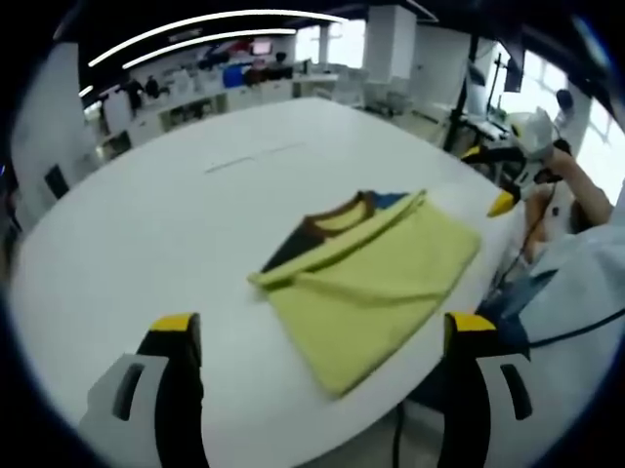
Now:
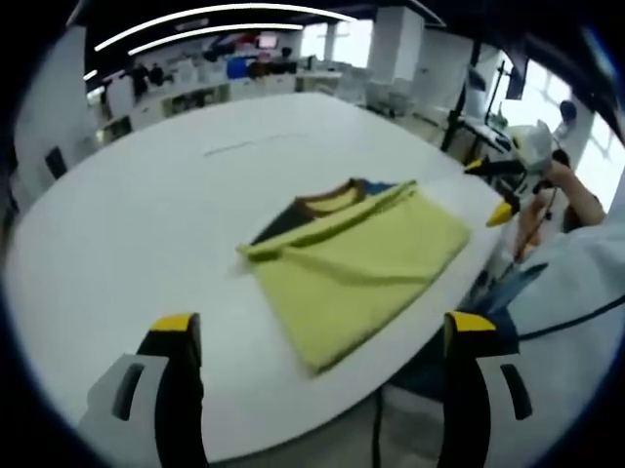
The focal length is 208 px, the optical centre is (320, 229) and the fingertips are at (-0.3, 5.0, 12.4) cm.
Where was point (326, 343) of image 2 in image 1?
[345, 367]
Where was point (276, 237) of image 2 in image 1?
[288, 263]
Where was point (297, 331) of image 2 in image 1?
[315, 357]
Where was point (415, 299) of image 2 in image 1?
[430, 316]
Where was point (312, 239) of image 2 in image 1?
[325, 263]
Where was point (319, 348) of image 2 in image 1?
[338, 372]
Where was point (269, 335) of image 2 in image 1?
[287, 362]
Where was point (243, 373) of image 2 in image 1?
[263, 400]
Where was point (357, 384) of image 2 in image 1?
[376, 404]
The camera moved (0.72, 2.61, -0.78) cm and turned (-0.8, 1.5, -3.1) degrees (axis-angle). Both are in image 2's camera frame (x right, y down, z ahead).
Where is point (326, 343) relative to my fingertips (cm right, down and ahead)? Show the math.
In image 1: (345, 367)
Lens distortion: too large to triangulate
Depth ≈ 19.0 cm
Right of the camera ≈ 0.7 cm
Down from the camera ≈ 11.8 cm
From the fingertips = (right, down, depth) - fingertips = (0.7, 11.8, 19.0) - (-0.3, 5.0, 12.4) = (1.0, 6.8, 6.6) cm
If I closed now, would that point be between the fingertips? no
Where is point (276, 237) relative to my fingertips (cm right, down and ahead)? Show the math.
In image 1: (288, 263)
Lens distortion: small
With the camera's turn undone = (288, 263) rotated by (0.8, -1.5, 3.1) degrees = (281, 258)
Disparity in y = 258 - 237 = 21 px
Pixels from centre = 258 - 229 = 29 px
Depth = (focal length * move down - pixels from centre * move ahead) / disparity = (208 * 2.61 - 29 * (-0.78)) / 21 = (542.88 - (-22.62)) / 21 = 565.5 / 21 = 26.9 cm
Right of the camera = (x - centre x) * depth / focal length = (276 - 320) * 26.9 / 208 = -5.7 cm
Down from the camera = (y - centre y) * depth / focal length = (237 - 229) * 26.9 / 208 = 1.0 cm
From the fingertips = (right, down, depth) - fingertips = (-5.7, 1.0, 26.9) - (-0.3, 5.0, 12.4) = (-5.4, -4.0, 14.5) cm
If I closed now, would that point be between the fingertips? no
